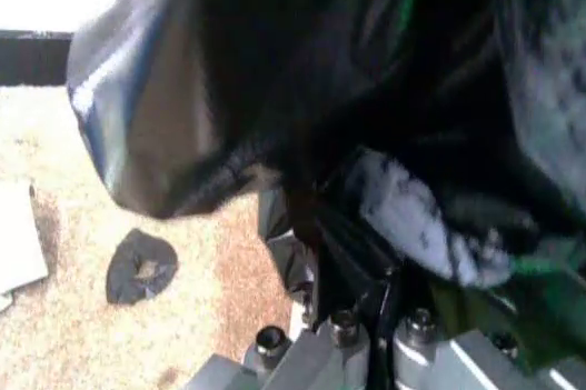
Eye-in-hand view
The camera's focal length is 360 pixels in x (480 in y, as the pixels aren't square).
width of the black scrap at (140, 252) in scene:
5.6 centimetres
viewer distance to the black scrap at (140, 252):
35.4 centimetres
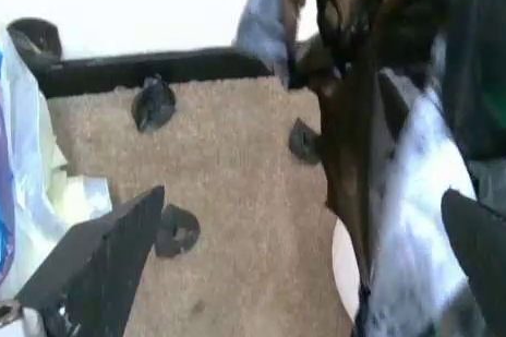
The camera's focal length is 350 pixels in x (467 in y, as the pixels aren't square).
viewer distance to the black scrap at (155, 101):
57.5 centimetres
